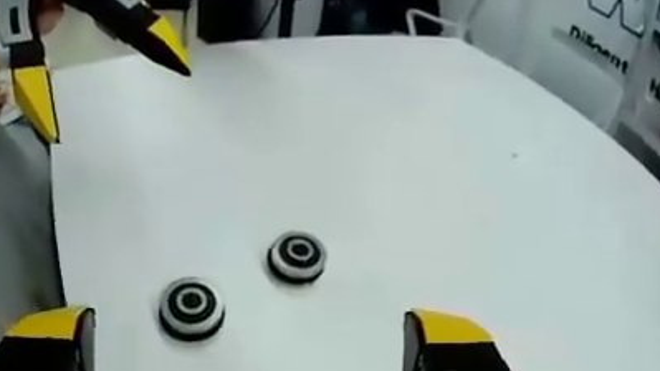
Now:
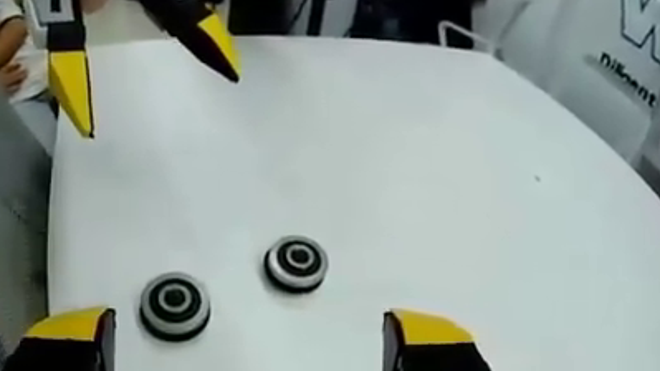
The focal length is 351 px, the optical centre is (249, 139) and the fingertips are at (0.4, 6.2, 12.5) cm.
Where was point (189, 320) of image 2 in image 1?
[205, 320]
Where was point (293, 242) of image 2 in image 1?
[293, 237]
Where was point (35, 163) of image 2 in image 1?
[35, 186]
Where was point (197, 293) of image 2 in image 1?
[212, 295]
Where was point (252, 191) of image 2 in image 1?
[245, 193]
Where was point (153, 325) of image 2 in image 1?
[171, 326]
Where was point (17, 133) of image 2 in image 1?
[12, 156]
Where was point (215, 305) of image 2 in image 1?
[227, 304]
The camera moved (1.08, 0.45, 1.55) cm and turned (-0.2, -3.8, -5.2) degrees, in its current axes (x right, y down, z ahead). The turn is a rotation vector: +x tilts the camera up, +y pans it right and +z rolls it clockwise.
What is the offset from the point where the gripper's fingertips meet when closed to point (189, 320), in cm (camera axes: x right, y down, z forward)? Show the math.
In image 1: (205, 320)
Lens distortion: large, but it mostly cancels out here
Without the rotation = (205, 320) rotated by (0.2, 3.8, 5.2) degrees = (213, 313)
Disparity in x = 213 - 189 = 24 px
Pixels from centre = 213 - 249 = -36 px
Depth = (focal length × move right - pixels from centre × move ahead) / disparity = (351 × 1.08 - (-36) × 1.55) / 24 = (379.08 - (-55.8)) / 24 = 434.88 / 24 = 18.1 cm
Right of the camera ≈ -3.4 cm
Down from the camera ≈ 10.4 cm
From the fingertips = (right, down, depth) - fingertips = (-3.4, 10.4, 18.1) - (0.4, 6.2, 12.5) = (-3.8, 4.2, 5.6) cm
Is that point where the fingertips would close? no
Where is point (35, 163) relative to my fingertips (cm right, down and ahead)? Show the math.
In image 1: (35, 186)
Lens distortion: too large to triangulate
Depth by eye ≈ 28.0 cm
Right of the camera ≈ -19.7 cm
Down from the camera ≈ 2.2 cm
From the fingertips = (right, down, depth) - fingertips = (-19.7, 2.2, 28.0) - (0.4, 6.2, 12.5) = (-20.1, -4.0, 15.5) cm
Is that point where the fingertips would close? no
